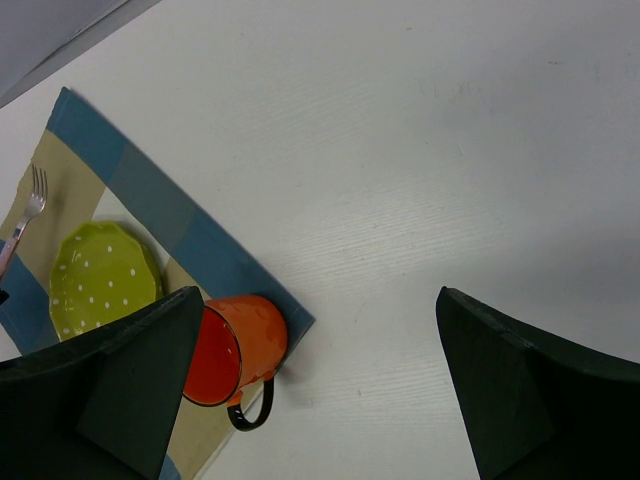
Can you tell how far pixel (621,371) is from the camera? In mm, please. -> Approximately 68 millimeters.
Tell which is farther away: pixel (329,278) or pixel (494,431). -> Pixel (329,278) is the more distant one.
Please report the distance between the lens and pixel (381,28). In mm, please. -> I'd say 353 millimeters.
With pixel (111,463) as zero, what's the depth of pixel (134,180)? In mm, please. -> 390 millimeters.
